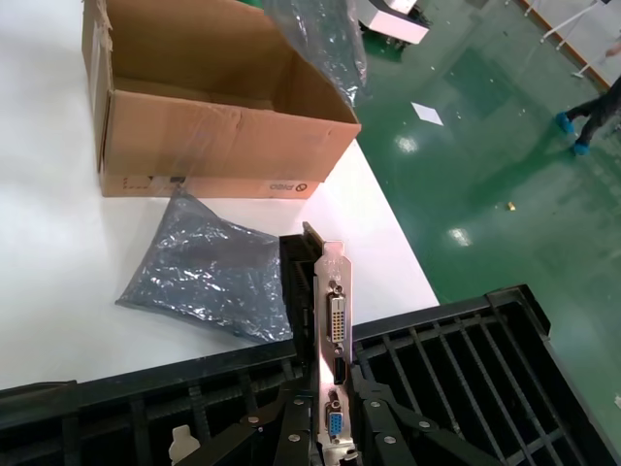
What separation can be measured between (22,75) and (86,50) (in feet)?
0.33

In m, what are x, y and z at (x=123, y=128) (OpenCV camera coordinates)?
(-0.190, -0.108, 0.380)

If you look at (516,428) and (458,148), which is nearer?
(516,428)

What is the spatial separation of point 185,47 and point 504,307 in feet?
1.94

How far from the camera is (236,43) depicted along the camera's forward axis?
604 mm

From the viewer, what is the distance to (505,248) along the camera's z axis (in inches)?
89.43

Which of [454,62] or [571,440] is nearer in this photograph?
[571,440]

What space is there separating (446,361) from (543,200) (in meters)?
3.03

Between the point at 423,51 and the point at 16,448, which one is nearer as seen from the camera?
the point at 16,448

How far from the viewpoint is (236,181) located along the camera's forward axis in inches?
20.52

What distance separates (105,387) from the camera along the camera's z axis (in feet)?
0.77

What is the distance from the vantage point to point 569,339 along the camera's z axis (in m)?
2.06

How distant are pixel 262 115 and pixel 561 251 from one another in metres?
2.79

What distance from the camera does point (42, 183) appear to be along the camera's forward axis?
43.8cm

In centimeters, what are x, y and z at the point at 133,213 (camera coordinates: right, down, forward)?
(-22.2, -2.8, 46.9)

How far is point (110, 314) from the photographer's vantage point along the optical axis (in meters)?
0.40

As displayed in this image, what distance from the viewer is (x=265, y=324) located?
452mm
